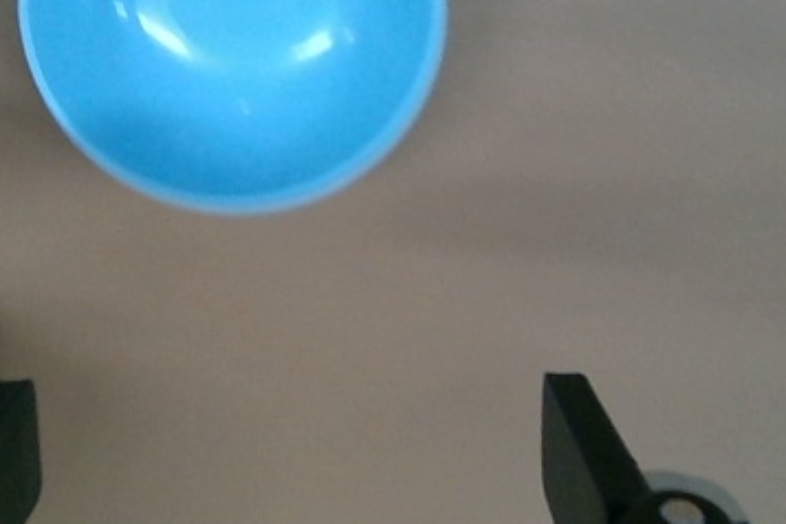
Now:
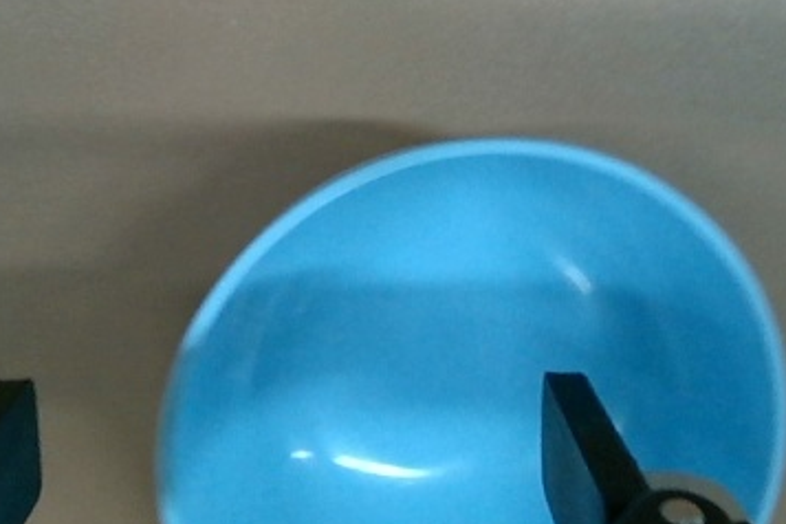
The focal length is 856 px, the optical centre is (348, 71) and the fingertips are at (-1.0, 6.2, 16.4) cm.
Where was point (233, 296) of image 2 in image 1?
out of view
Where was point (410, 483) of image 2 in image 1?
[196, 58]
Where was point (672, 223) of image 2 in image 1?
out of view
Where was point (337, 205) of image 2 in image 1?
out of view
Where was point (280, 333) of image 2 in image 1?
out of view
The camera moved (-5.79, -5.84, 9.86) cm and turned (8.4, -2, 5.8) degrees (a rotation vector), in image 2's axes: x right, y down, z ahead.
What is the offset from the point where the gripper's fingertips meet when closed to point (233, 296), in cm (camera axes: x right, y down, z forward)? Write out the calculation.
Match in image 1: out of view, so can't triangulate
Depth ≈ 17.3 cm
Right of the camera = (x - centre x) · depth / focal length = (233 - 348) · 17.3 / 856 = -2.3 cm
Down from the camera = (y - centre y) · depth / focal length = (296 - 71) · 17.3 / 856 = 4.5 cm
Offset = (right, down, depth) - fingertips = (-2.3, 4.5, 17.3) - (-1.0, 6.2, 16.4) = (-1.3, -1.7, 0.9) cm
Is that point where the fingertips would close? maybe
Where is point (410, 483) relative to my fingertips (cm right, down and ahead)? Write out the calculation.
Match in image 1: (196, 58)
Lens distortion: small
Corrected for the turn = (196, 58) rotated by (-8.4, 2, -5.8) degrees = (231, 198)
Parallax in y = 198 - 483 = -285 px
Pixels from centre = 198 - 71 = 127 px
Depth = (focal length · move down - pixels from centre · move ahead) / parallax = (856 · (-5.84) - 127 · 9.86) / (-285) = (-4999.04 - 1252.22) / (-285) = -6251.26 / (-285) = 21.9 cm
Right of the camera = (x - centre x) · depth / focal length = (410 - 348) · 21.9 / 856 = 1.6 cm
Down from the camera = (y - centre y) · depth / focal length = (483 - 71) · 21.9 / 856 = 10.5 cm
Offset = (right, down, depth) - fingertips = (1.6, 10.5, 21.9) - (-1.0, 6.2, 16.4) = (2.6, 4.3, 5.5) cm
Is that point where the fingertips would close? no
